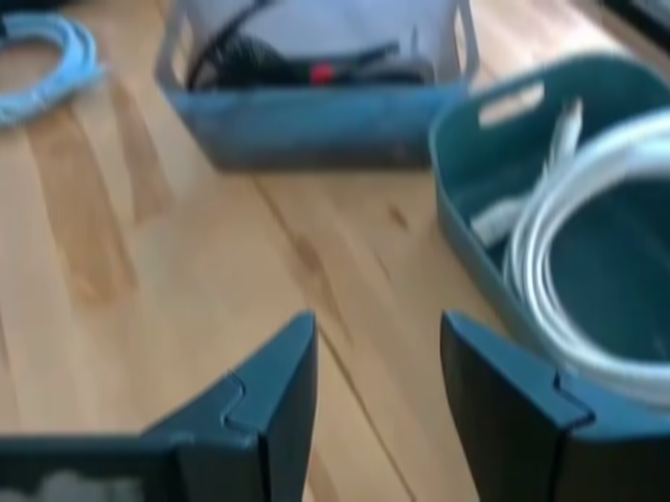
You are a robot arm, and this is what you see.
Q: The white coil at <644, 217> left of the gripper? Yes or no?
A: No.
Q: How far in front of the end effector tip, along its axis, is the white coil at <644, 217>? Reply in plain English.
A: 0.193 m along the approach axis.
